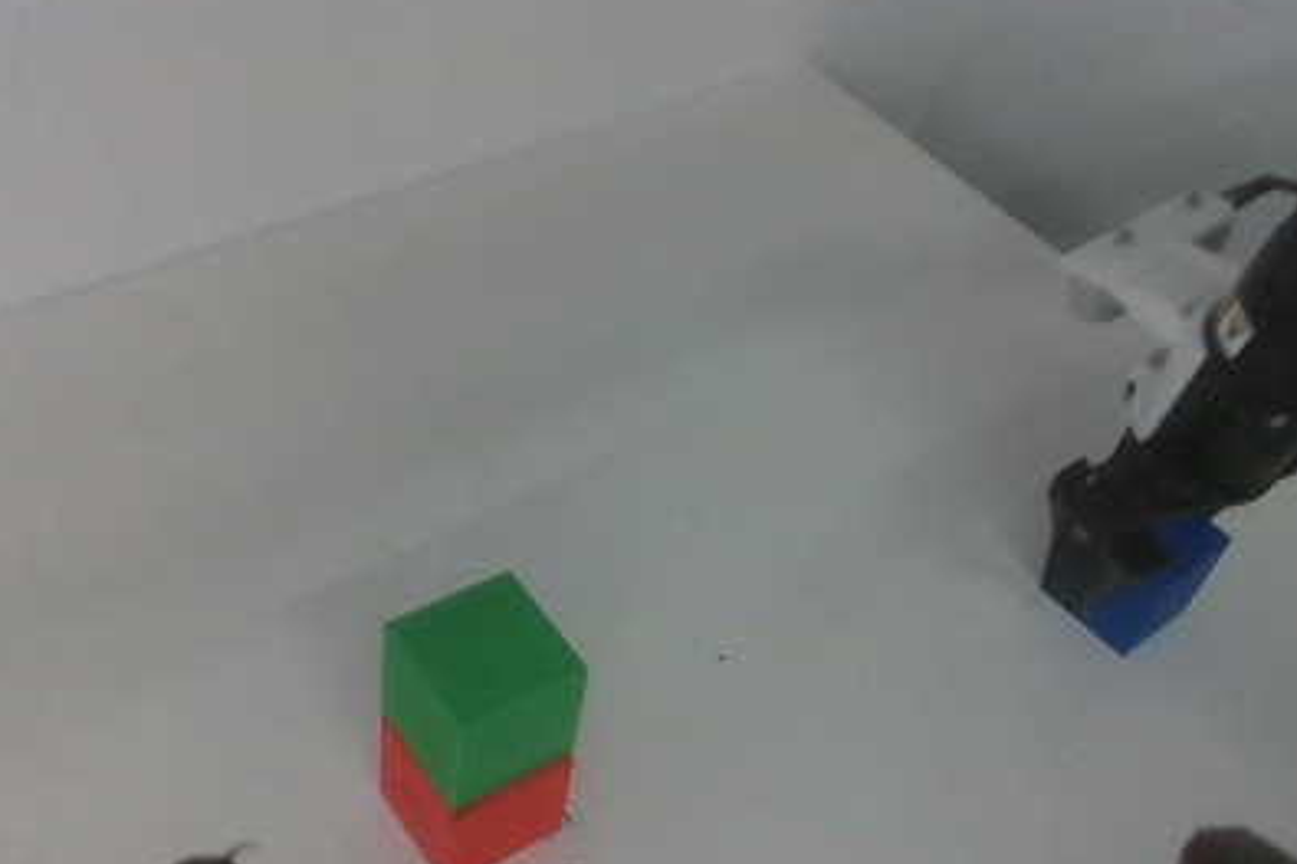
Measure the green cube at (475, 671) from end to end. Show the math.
Actual span ≈ 6.6 cm
Endpoints: (440, 603), (527, 772)
Span in pixels = √((527 - 440)² + (772 - 603)²) = 190 px
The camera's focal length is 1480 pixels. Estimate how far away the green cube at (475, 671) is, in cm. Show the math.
Distance from the camera = focal length × actual span / span in pixels = 1480 × 6.6 / 190 = 51.4 cm
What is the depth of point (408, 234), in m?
0.769
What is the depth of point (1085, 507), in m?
0.622
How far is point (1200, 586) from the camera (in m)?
0.651
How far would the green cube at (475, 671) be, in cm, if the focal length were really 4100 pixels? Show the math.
Distance from the camera = focal length × actual span / span in pixels = 4100 × 6.6 / 190 = 142.4 cm
